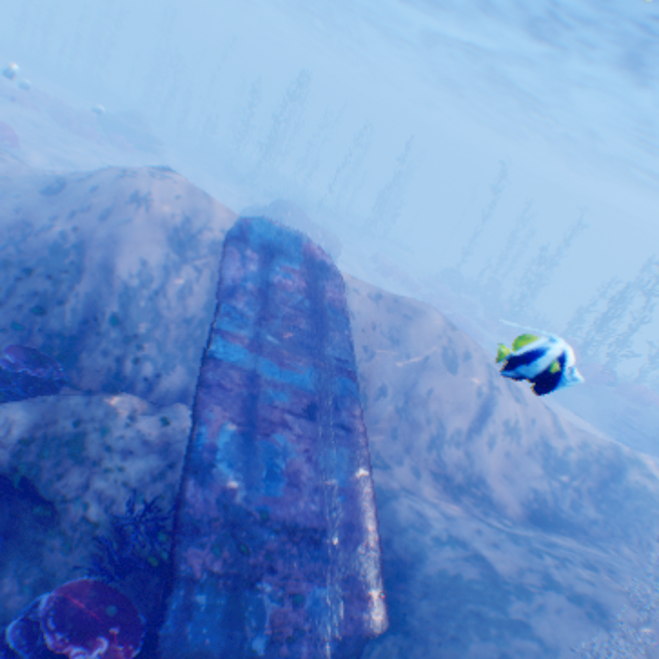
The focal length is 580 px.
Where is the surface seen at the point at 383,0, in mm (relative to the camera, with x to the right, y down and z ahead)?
(2964, -17732, 33117)

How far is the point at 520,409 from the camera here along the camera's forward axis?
1073cm

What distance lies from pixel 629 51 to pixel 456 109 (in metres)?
37.5

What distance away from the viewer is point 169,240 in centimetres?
977

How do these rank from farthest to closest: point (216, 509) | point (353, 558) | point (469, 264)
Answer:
point (469, 264) → point (353, 558) → point (216, 509)

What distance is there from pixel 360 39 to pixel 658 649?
1929 inches

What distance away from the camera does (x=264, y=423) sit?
21.8 ft

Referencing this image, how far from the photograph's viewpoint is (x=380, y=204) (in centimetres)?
4080

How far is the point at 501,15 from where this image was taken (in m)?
25.8

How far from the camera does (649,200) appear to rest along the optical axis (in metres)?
53.5

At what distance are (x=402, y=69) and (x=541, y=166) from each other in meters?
24.1

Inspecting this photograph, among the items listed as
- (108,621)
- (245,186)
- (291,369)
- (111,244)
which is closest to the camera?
(108,621)

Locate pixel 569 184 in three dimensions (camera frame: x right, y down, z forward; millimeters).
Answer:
(28788, -17136, 71304)

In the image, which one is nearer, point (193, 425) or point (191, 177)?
point (193, 425)

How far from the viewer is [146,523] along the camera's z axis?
6.31 meters

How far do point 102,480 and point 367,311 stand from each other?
5346 mm

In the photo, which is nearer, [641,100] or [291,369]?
[291,369]

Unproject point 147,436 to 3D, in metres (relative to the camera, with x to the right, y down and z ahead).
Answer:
(-2.38, 1.43, 7.53)

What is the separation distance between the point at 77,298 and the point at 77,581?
4.77 metres

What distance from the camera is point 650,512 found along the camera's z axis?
9898mm

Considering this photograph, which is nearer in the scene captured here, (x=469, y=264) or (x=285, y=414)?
(x=285, y=414)

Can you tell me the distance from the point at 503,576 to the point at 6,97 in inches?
1300

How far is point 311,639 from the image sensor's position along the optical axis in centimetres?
584
